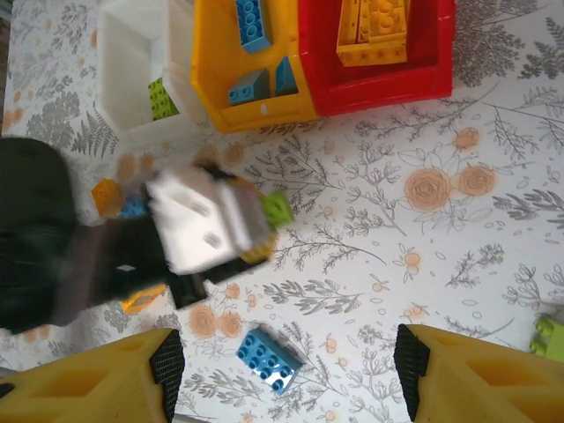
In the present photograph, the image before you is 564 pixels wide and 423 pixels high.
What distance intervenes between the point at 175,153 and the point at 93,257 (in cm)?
26.6

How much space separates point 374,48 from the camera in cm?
31.6

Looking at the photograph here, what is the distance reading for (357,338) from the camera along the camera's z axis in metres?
0.331

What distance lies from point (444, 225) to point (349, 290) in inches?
4.25

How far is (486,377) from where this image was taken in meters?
0.071

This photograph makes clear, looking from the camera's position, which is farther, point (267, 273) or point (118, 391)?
point (267, 273)

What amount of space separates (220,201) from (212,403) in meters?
0.304

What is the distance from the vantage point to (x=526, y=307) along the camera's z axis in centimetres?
27.5

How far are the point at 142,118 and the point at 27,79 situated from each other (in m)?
0.354

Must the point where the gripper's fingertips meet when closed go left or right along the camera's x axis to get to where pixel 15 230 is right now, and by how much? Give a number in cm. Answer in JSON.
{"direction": "left", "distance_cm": 11.4}

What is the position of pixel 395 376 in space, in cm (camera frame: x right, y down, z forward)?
(10.2, 15.2, 31.3)

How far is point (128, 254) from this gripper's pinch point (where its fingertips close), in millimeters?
169

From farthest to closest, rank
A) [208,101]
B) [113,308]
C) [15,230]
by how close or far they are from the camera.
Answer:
[113,308], [208,101], [15,230]

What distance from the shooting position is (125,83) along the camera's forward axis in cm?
44.9

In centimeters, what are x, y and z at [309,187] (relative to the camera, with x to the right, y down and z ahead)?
(2.7, -2.6, 36.8)

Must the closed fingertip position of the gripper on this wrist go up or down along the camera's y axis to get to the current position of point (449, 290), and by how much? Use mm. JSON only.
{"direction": "down", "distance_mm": 34}

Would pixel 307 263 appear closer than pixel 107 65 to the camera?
Yes

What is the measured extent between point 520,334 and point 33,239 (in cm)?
33.9

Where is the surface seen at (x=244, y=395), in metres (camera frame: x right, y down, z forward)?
(-0.044, 0.204, 0.379)

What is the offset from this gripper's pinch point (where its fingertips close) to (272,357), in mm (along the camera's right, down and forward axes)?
(-13, 112, 252)

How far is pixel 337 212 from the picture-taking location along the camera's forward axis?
0.353 metres

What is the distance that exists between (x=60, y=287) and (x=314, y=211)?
0.772 ft

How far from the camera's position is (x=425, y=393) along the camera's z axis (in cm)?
7.7

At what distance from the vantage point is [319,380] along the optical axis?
344 millimetres

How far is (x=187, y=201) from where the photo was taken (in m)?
0.198

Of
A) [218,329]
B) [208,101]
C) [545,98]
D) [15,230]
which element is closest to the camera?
[15,230]

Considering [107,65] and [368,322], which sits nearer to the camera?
[368,322]
